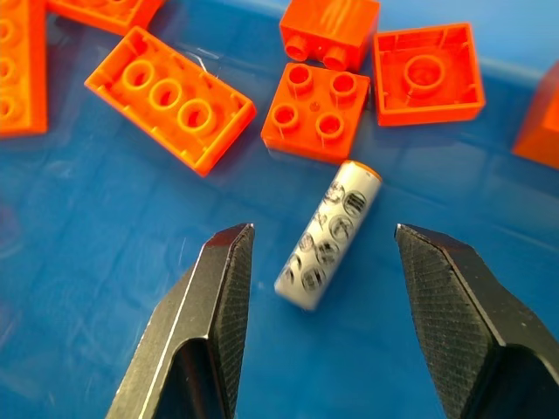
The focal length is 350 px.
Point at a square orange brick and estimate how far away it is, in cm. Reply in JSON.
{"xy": [319, 113], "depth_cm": 12.9}
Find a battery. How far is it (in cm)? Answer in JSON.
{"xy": [329, 234], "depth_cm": 11.6}
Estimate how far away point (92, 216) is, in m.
0.150
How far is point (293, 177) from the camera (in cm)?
13.7
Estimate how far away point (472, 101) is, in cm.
11.9
